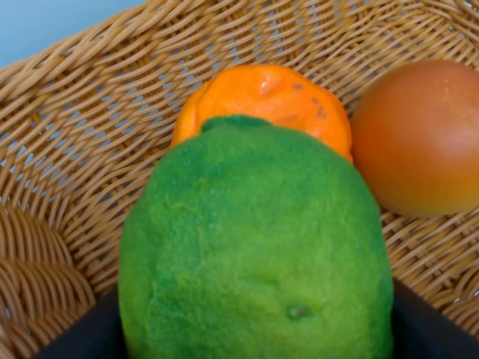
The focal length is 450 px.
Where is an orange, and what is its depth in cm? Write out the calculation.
Pixel: (273, 98)
Endpoints: (187, 102), (346, 117)
Apparent span = sqrt((346 - 187)^2 + (117 - 102)^2) = 160 px
Physical span: about 6.7 cm
Distance = focal length * physical span / apparent span = 450 * 6.7 / 160 = 18.8 cm
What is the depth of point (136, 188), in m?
0.22
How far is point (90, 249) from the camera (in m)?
0.20
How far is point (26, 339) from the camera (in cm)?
13.7
